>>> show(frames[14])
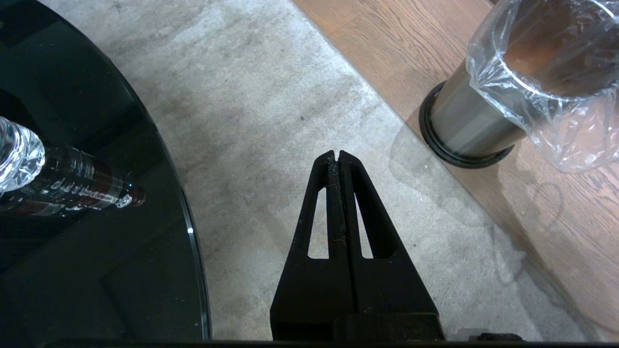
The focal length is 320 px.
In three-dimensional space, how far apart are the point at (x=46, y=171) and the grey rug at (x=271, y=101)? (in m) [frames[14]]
My estimate is 0.579 m.
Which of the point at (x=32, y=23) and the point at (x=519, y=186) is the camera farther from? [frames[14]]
The point at (x=519, y=186) is deeper.
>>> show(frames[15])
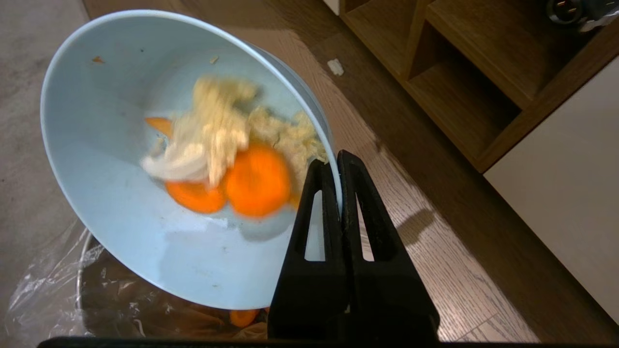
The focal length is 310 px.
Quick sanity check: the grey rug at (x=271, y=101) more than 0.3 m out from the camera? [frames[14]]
yes
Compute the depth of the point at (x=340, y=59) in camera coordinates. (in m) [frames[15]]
0.721 m from the camera.
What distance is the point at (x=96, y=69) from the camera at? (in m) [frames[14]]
Close to 0.324 m.
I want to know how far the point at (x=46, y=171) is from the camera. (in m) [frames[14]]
Somewhere near 0.281 m.
